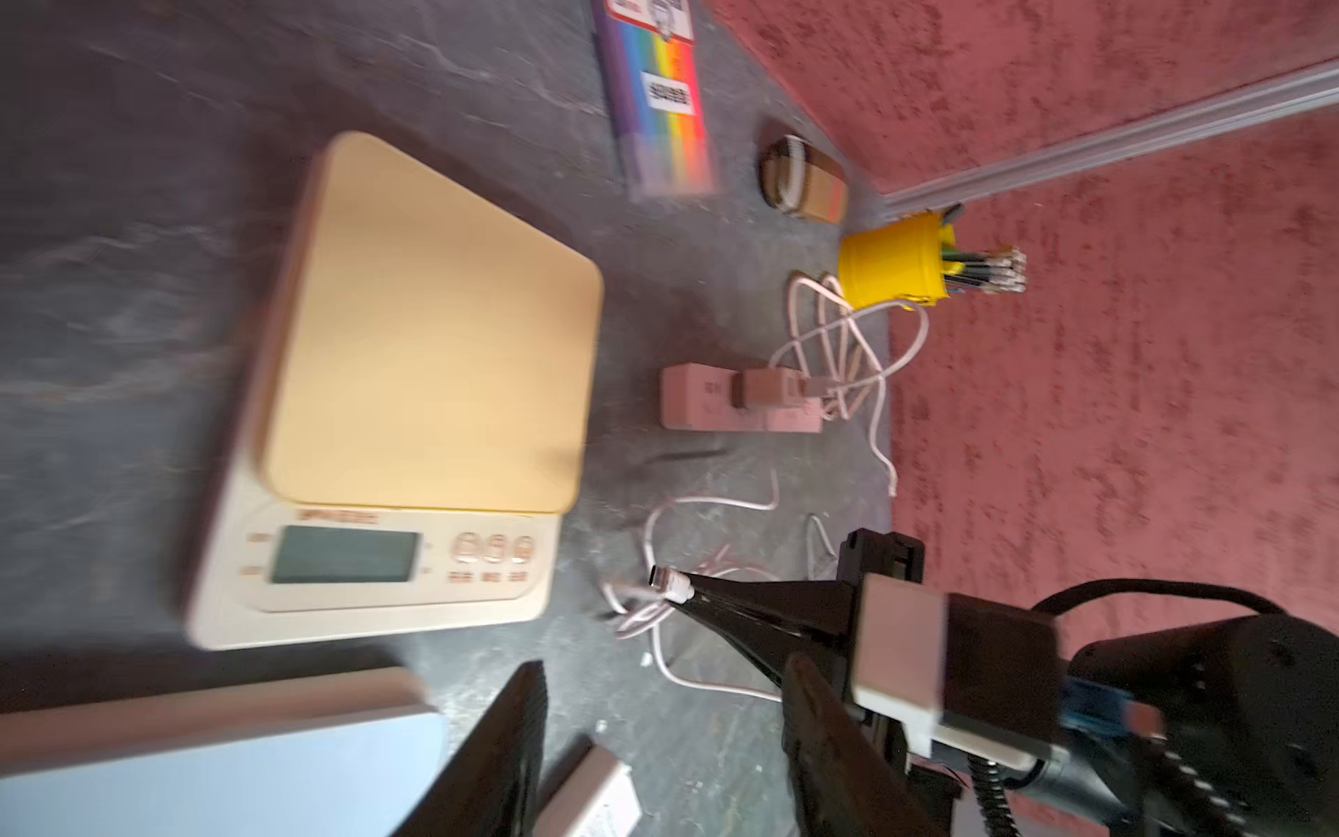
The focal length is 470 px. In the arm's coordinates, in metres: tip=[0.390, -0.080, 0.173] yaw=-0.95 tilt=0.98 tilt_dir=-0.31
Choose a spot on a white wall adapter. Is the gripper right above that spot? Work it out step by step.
White wall adapter: at (588, 797)
Going straight down, the gripper lands at: (390, 564)
Error right in the image ≈ 0.102 m
Error up in the image ≈ -0.138 m
Image right, in the arm's axes = (cos(yaw), sin(yaw)) = (cos(-0.95), sin(-0.95)) = (0.582, -0.813)
Image up, in the arm's axes = (-sin(yaw), cos(yaw)) = (0.813, 0.582)
Move = error right × image right + error up × image up = 0.102 × (0.582, -0.813) + (-0.138) × (0.813, 0.582) = (-0.053, -0.163) m
Target = tip + move = (0.390, -0.080) + (-0.053, -0.163) = (0.337, -0.243) m
Distance to move = √((-0.053)² + (-0.163)²) = 0.171 m
Lined up (within 0.02 m)? 0.171 ≥ 0.02, so no
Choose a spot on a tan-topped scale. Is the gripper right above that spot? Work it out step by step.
Tan-topped scale: at (435, 326)
Going straight down, the gripper lands at: (390, 564)
Error right in the image ≈ 0.008 m
Error up in the image ≈ 0.088 m
Image right, in the arm's axes = (cos(yaw), sin(yaw)) = (cos(-0.95), sin(-0.95)) = (0.582, -0.813)
Image up, in the arm's axes = (-sin(yaw), cos(yaw)) = (0.813, 0.582)
Move = error right × image right + error up × image up = 0.008 × (0.582, -0.813) + 0.088 × (0.813, 0.582) = (0.076, 0.045) m
Target = tip + move = (0.390, -0.080) + (0.076, 0.045) = (0.466, -0.035) m
Distance to move = √(0.076² + 0.045²) = 0.088 m
Lined up (within 0.02 m)? 0.088 ≥ 0.02, so no
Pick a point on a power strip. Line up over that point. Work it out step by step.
Power strip: at (725, 406)
Going straight down, the gripper lands at: (390, 564)
Error right in the image ≈ 0.226 m
Error up in the image ≈ 0.069 m
Image right, in the arm's axes = (cos(yaw), sin(yaw)) = (cos(-0.95), sin(-0.95)) = (0.582, -0.813)
Image up, in the arm's axes = (-sin(yaw), cos(yaw)) = (0.813, 0.582)
Move = error right × image right + error up × image up = 0.226 × (0.582, -0.813) + 0.069 × (0.813, 0.582) = (0.188, -0.144) m
Target = tip + move = (0.390, -0.080) + (0.188, -0.144) = (0.578, -0.224) m
Distance to move = √(0.188² + (-0.144)²) = 0.237 m
Lined up before the move (within 0.02 m)? 0.237 ≥ 0.02, so no
